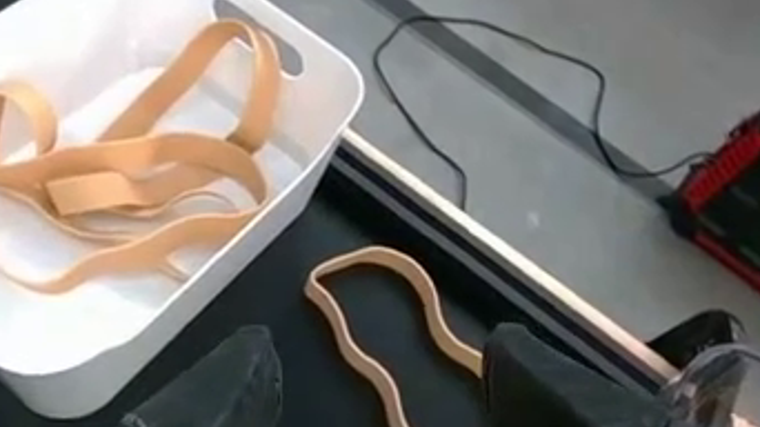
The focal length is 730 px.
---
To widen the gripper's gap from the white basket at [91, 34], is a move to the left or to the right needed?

Right.

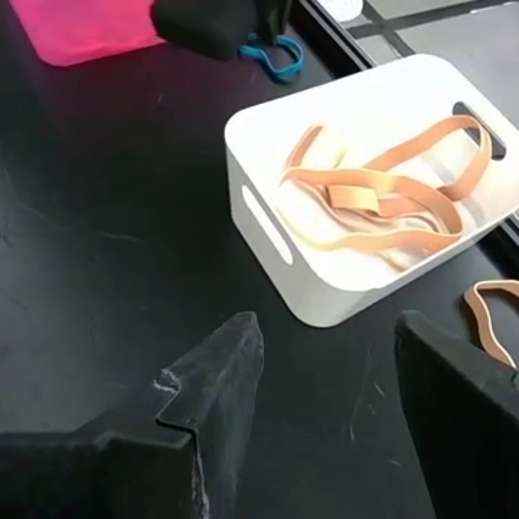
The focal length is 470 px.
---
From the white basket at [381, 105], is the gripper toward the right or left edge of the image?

Left.

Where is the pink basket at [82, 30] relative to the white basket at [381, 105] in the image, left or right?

Left.

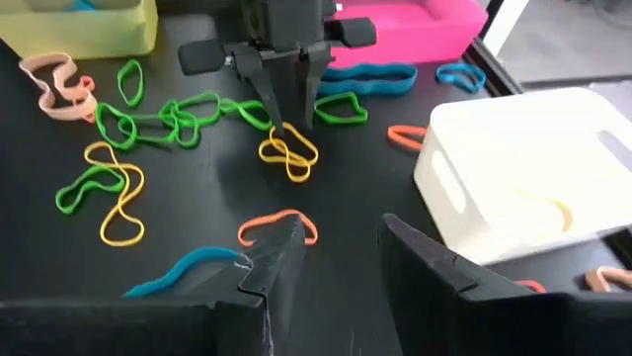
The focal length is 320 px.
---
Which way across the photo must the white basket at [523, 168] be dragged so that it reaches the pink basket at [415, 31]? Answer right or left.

Left.

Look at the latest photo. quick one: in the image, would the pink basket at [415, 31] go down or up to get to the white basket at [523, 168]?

Down.

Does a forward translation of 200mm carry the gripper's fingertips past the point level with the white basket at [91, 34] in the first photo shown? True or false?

False.

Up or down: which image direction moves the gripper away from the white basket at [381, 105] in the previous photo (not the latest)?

Down.

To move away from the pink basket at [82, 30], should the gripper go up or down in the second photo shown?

Down.

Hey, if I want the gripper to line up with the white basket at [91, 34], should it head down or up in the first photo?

Up.

